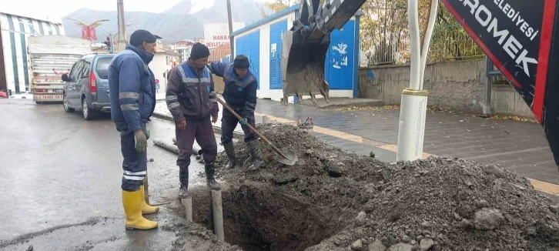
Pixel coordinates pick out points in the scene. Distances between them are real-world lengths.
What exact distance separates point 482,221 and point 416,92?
1.53 metres

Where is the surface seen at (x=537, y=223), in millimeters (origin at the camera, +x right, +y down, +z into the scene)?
(1774, 676, 2922)

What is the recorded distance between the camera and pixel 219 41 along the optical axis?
3728 cm

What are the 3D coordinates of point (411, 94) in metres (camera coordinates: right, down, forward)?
(1.27, -0.30, 4.09)

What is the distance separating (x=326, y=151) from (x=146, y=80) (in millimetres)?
2750

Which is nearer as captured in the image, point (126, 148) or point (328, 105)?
point (126, 148)

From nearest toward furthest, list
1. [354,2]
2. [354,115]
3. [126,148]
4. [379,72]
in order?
[126,148] < [354,2] < [354,115] < [379,72]

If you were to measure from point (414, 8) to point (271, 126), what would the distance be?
2.95 metres

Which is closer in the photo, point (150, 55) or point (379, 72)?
point (150, 55)

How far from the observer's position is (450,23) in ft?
38.0

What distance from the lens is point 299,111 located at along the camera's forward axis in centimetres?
1240

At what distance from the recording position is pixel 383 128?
8805mm

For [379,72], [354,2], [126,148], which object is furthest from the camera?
[379,72]

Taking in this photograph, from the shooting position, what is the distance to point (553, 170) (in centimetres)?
514

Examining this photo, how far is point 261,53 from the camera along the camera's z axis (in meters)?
17.5

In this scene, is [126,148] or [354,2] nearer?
[126,148]

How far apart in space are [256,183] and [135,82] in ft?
6.77

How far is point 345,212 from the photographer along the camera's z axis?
4023mm

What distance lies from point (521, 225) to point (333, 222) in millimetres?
1670

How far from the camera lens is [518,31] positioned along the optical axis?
7.15 feet

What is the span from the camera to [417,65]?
13.4ft

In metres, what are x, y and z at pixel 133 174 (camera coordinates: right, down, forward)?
(-1.32, 0.44, 3.85)

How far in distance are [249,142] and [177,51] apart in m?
44.5
